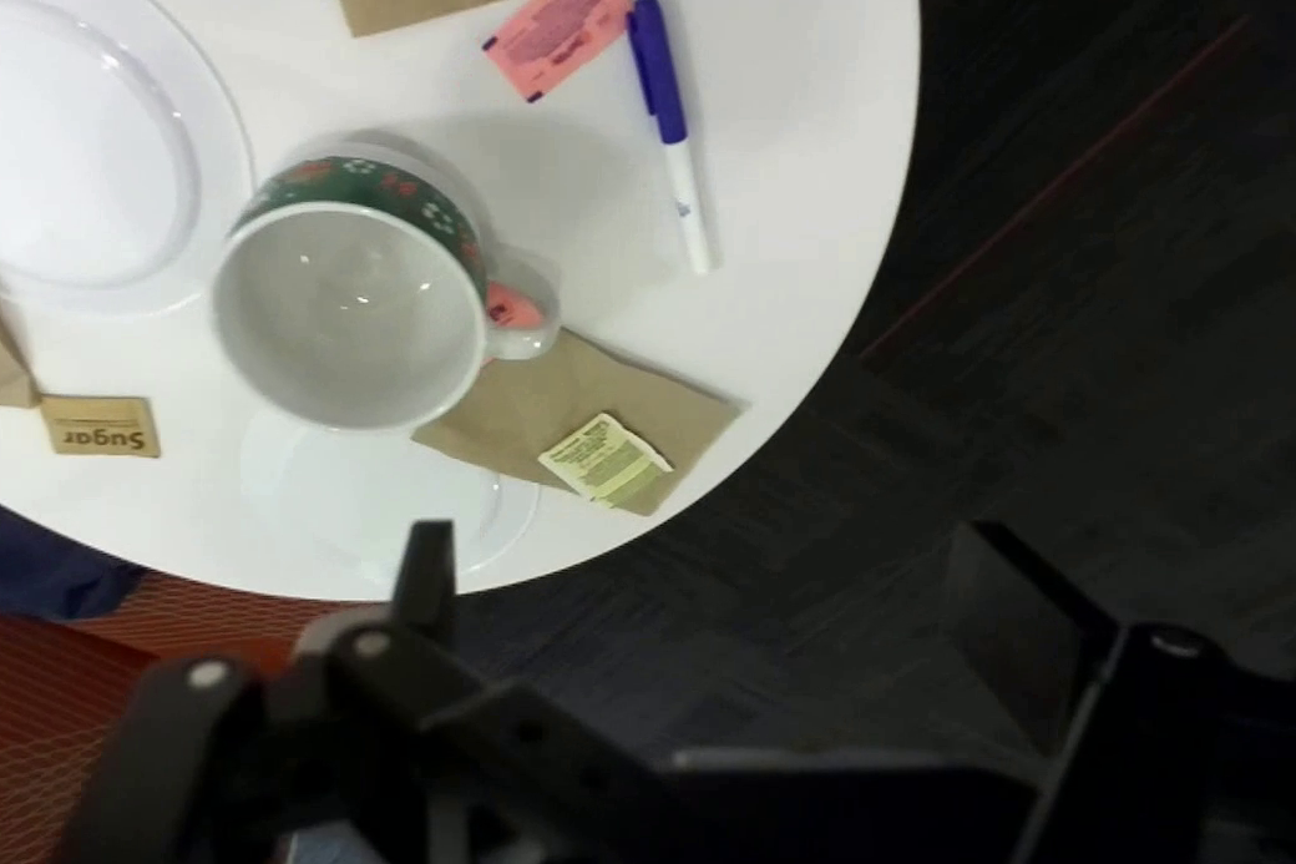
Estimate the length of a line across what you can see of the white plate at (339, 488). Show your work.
Real span ≈ 17.7 cm
Opposite edges: (242, 452), (502, 552)
Span in the image = √((502 − 242)² + (552 − 452)²) = 279 px
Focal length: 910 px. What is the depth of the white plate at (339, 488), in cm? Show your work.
Distance from the camera = focal length × real span / span in the image = 910 × 17.7 / 279 = 57.7 cm
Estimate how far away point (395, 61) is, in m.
0.406
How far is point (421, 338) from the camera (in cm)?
46.2
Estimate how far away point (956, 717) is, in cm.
199.1
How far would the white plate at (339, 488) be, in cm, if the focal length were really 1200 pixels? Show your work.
Distance from the camera = focal length × real span / span in the image = 1200 × 17.7 / 279 = 76.1 cm
